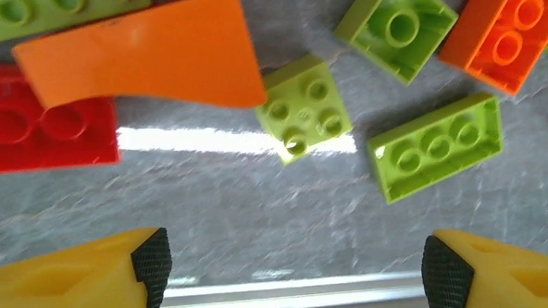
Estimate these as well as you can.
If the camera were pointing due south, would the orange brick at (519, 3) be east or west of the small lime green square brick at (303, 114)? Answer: west
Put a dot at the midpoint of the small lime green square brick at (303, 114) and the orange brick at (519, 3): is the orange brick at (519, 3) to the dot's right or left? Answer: right
